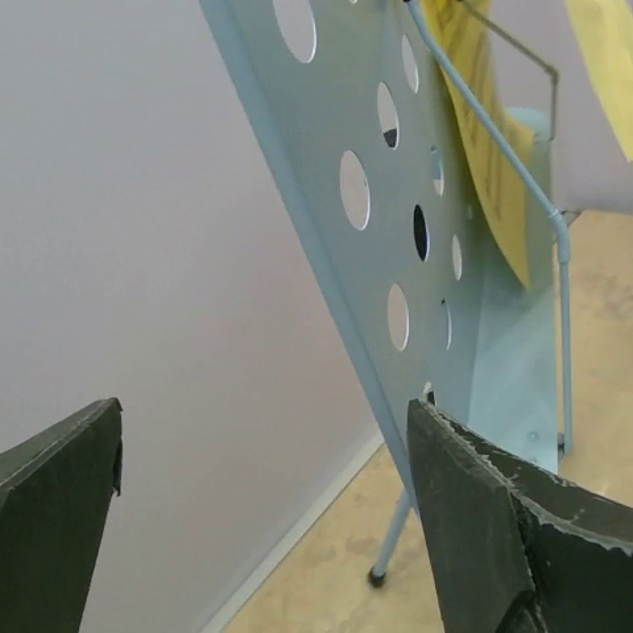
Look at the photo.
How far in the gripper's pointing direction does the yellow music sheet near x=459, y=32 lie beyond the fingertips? 24.7 cm
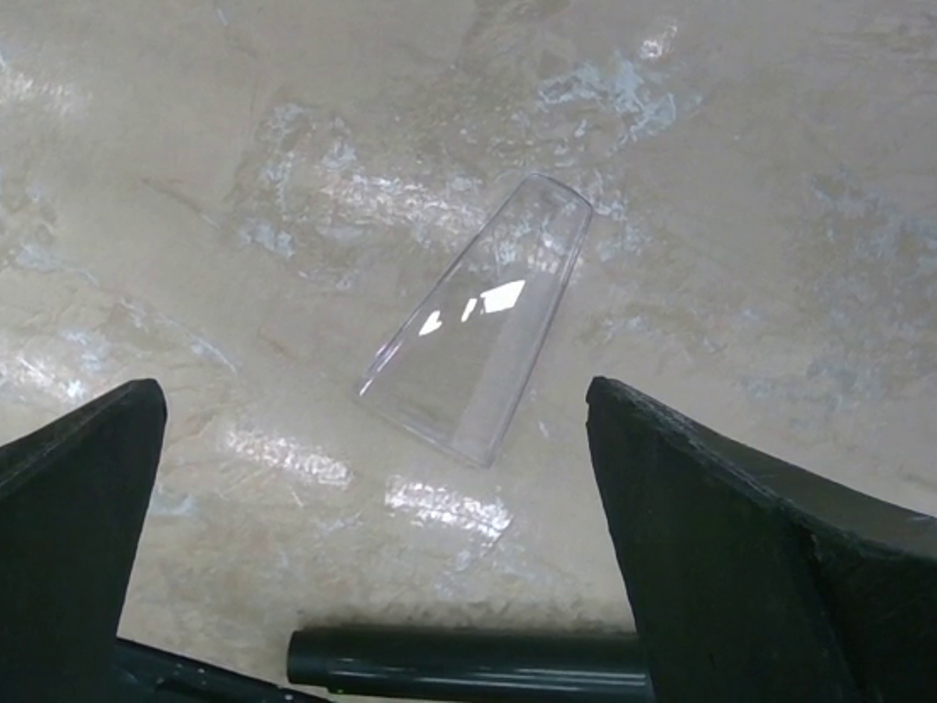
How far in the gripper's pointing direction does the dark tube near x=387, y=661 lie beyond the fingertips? 3.8 cm
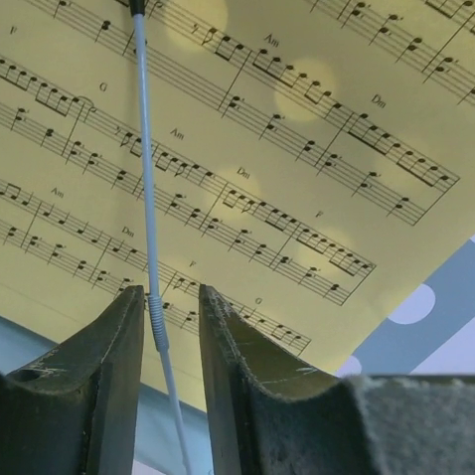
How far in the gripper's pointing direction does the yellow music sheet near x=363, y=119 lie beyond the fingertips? 4.9 cm
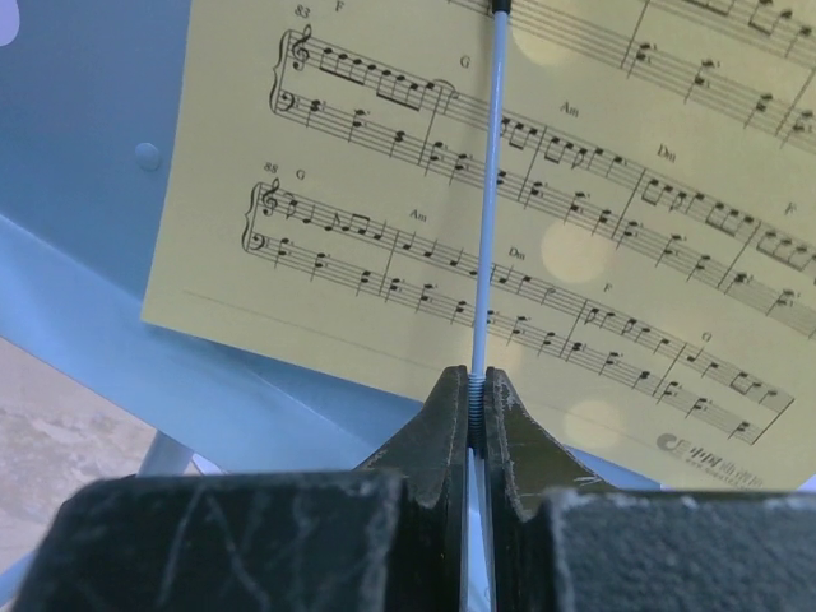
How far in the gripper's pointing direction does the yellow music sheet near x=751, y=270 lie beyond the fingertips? 3.6 cm
